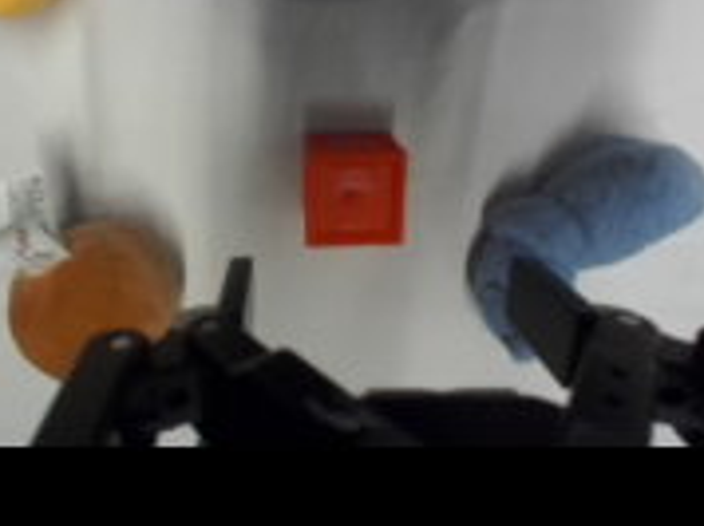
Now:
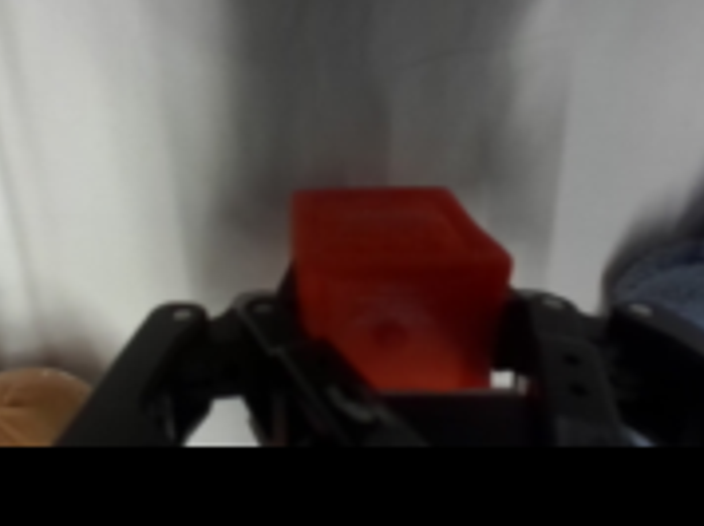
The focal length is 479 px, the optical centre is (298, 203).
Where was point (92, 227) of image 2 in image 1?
[166, 131]
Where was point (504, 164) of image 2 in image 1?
[429, 123]
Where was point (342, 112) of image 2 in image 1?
[333, 77]
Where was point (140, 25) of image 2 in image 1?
[217, 7]
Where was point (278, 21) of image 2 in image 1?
[302, 16]
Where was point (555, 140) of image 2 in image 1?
[461, 112]
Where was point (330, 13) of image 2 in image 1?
[334, 16]
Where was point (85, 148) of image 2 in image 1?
[170, 79]
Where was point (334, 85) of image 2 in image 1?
[331, 60]
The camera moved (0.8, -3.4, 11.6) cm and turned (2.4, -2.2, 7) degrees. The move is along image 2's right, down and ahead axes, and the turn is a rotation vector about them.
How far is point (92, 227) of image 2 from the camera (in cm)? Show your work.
Same point in image 1: (166, 131)
Lens distortion: small
Corrected for the turn = (166, 131) rotated by (-2.4, 2.2, -7) degrees = (180, 167)
Disparity in x = 180 − 92 = 88 px
Pixels from centre = 180 − 298 = -118 px
Depth = (focal length × move right − pixels from centre × move ahead) ÷ disparity = (479 × 0.8 − (-118) × 11.6) ÷ 88 = (383.2 − (-1368.8)) ÷ 88 = 1752 ÷ 88 = 19.9 cm
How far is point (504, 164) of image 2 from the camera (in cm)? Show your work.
Same point in image 1: (429, 123)
Lens distortion: small
Corrected for the turn = (429, 123) rotated by (-2.4, 2.2, -7) degrees = (438, 126)
Disparity in x = 438 − 504 = -66 px
Pixels from centre = 438 − 298 = 140 px
Depth = (focal length × move right − pixels from centre × move ahead) ÷ disparity = (479 × 0.8 − 140 × 11.6) ÷ (-66) = (383.2 − 1624) ÷ (-66) = -1240.8 ÷ (-66) = 18.8 cm
